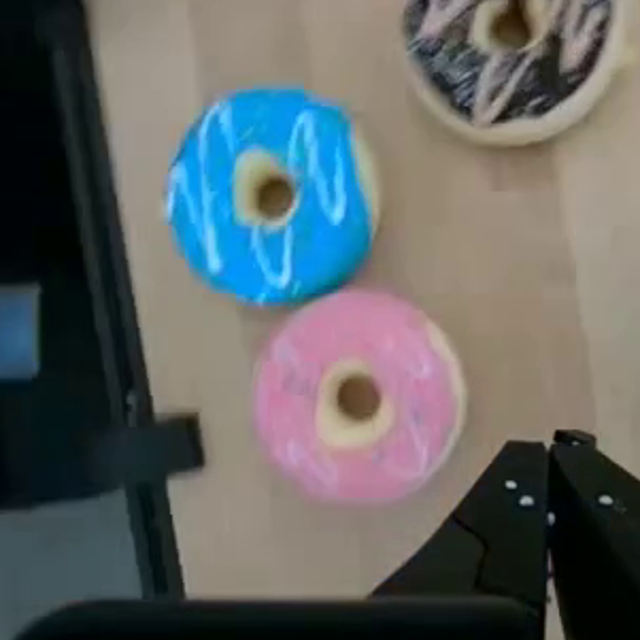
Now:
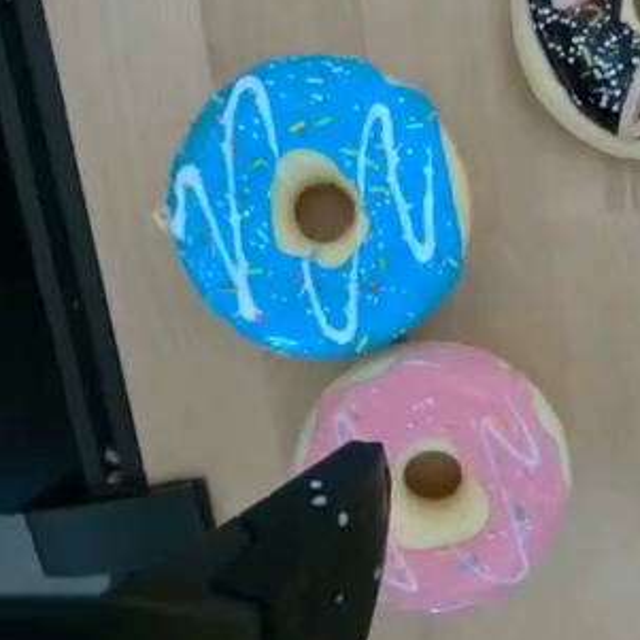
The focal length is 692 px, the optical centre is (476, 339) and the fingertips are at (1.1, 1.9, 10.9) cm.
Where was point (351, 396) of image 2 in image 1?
[289, 328]
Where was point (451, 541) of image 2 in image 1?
[366, 442]
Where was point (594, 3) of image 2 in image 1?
[448, 32]
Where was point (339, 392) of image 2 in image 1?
[283, 329]
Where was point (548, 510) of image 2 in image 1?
[439, 413]
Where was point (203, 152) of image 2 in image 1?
[186, 155]
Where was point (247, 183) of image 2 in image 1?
[216, 176]
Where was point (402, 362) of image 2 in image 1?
[326, 301]
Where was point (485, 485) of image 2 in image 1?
[390, 396]
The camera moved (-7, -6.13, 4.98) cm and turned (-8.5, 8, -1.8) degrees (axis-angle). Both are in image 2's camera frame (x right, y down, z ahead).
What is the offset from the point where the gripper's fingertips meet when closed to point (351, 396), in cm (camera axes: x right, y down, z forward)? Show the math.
Same point in image 1: (289, 328)
Lens distortion: small
With the camera's turn undone = (289, 328) rotated by (8.5, -8, 1.8) degrees = (179, 213)
Disparity in y = 213 − 396 = -183 px
Pixels from centre = 213 − 339 = -126 px
Depth = (focal length × move down − pixels from centre × move ahead) / disparity = (692 × (-6.13) − (-126) × 4.98) / (-183) = (-4241.96 − (-627.48)) / (-183) = -3614.48 / (-183) = 19.8 cm
Right of the camera = (x − centre x) × depth / focal length = (351 − 476) × 19.8 / 692 = -3.6 cm
Down from the camera = (y − centre y) × depth / focal length = (396 − 339) × 19.8 / 692 = 1.6 cm
From the fingertips = (right, down, depth) − fingertips = (-3.6, 1.6, 19.8) − (1.1, 1.9, 10.9) = (-4.7, -0.3, 8.9) cm
If I closed now, would that point be between the fingertips? no
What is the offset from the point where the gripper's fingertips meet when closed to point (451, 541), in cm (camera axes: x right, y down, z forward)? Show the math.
Same point in image 1: (366, 442)
Lens distortion: small
With the camera's turn undone = (366, 442) rotated by (8.5, -8, 1.8) degrees = (264, 335)
Disparity in y = 335 − 541 = -206 px
Pixels from centre = 335 − 339 = -4 px
Depth = (focal length × move down − pixels from centre × move ahead) / disparity = (692 × (-6.13) − (-4) × 4.98) / (-206) = (-4241.96 − (-19.92)) / (-206) = -4222.04 / (-206) = 20.5 cm
Right of the camera = (x − centre x) × depth / focal length = (451 − 476) × 20.5 / 692 = -0.7 cm
Down from the camera = (y − centre y) × depth / focal length = (541 − 339) × 20.5 / 692 = 6.0 cm
From the fingertips = (right, down, depth) − fingertips = (-0.7, 6.0, 20.5) − (1.1, 1.9, 10.9) = (-1.8, 4.1, 9.6) cm
If I closed now, would that point be between the fingertips? no
